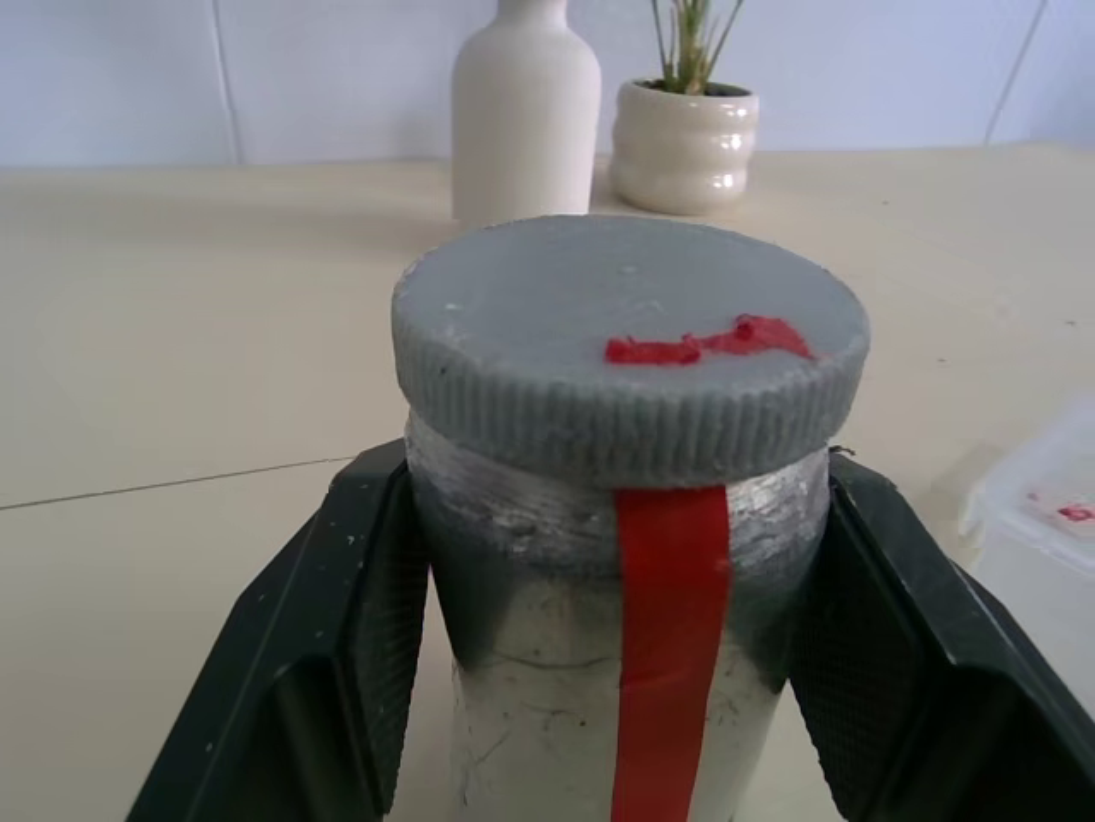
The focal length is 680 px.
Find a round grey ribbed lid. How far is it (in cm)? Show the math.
Location: (507, 315)
Opposite edges: (394, 342), (862, 362)
Size in pixels = √((862 − 394)² + (362 − 342)²) = 468 px
Actual size ≈ 4.4 cm
Depth = focal length × actual size / size in pixels = 680 × 4.4 / 468 = 6.4 cm
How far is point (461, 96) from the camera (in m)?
0.365
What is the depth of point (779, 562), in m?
0.065
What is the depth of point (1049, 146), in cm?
81.0
